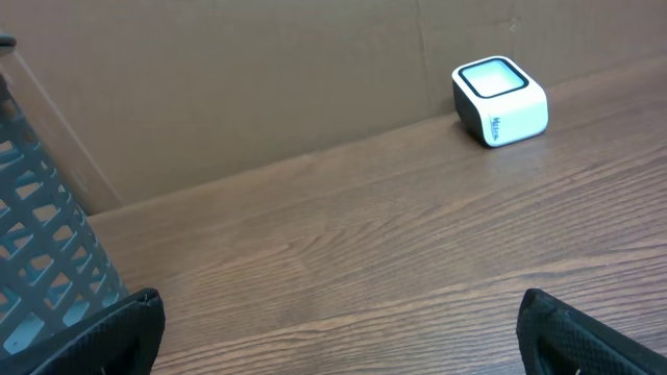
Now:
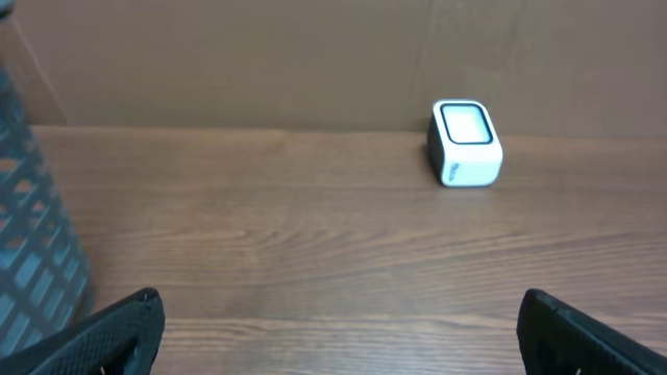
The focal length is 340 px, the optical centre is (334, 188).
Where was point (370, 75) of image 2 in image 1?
[379, 72]
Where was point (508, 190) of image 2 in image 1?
[567, 130]
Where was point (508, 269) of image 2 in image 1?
[598, 201]
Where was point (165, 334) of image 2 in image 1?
[216, 358]
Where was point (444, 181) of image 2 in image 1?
[489, 142]
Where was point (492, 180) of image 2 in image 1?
[544, 126]
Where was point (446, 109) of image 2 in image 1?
[466, 72]
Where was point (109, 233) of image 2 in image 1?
[159, 280]
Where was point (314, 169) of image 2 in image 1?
[347, 174]
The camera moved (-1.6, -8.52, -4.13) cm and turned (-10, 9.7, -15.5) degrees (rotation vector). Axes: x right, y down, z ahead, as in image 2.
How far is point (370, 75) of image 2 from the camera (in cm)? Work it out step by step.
Match in image 1: (379, 72)
Lens distortion: small
With the camera's turn undone = (379, 72) rotated by (10, -9.7, 15.5) degrees = (362, 14)
Shift in y = 14 - 75 = -61 px
Pixels from centre = 14 - 188 = -174 px
Depth = (focal length * move down - pixels from centre * move ahead) / shift = (340 * (-8.52) - (-174) * (-4.13)) / (-61) = (-2896.8 - 718.62) / (-61) = -3615.42 / (-61) = 59.3 cm
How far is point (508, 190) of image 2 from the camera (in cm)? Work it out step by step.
Match in image 1: (567, 130)
Lens distortion: small
With the camera's turn undone = (567, 130) rotated by (10, -9.7, 15.5) degrees = (510, 130)
Shift in y = 130 - 190 = -60 px
Pixels from centre = 130 - 188 = -58 px
Depth = (focal length * move down - pixels from centre * move ahead) / shift = (340 * (-8.52) - (-58) * (-4.13)) / (-60) = (-2896.8 - 239.54) / (-60) = -3136.34 / (-60) = 52.3 cm
